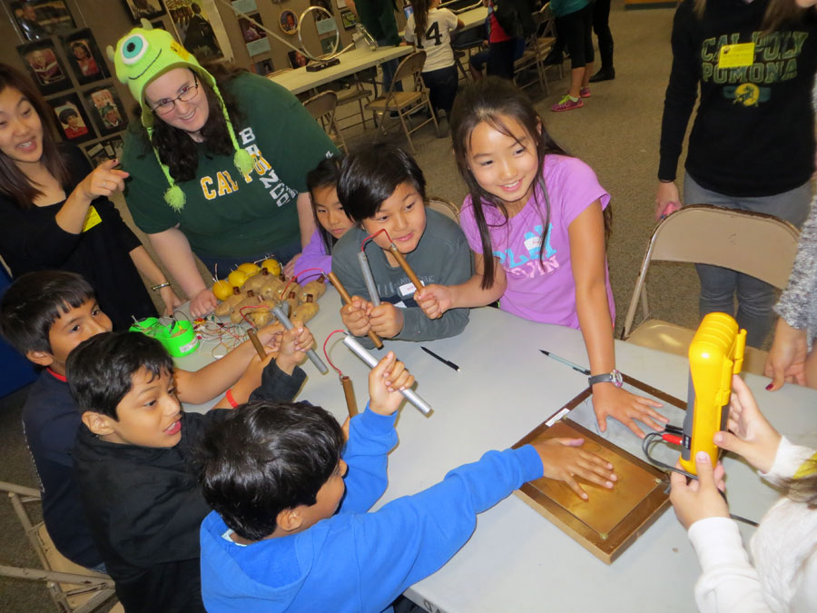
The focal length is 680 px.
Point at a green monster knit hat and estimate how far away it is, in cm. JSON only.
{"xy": [153, 63], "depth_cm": 156.6}
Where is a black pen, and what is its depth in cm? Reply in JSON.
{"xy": [566, 362], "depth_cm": 132.8}
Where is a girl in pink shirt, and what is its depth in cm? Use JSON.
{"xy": [536, 235], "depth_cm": 145.3}
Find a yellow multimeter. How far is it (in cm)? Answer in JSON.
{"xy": [711, 385], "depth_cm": 86.9}
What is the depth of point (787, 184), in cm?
155.3
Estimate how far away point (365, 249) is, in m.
1.58
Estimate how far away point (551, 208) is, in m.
1.41
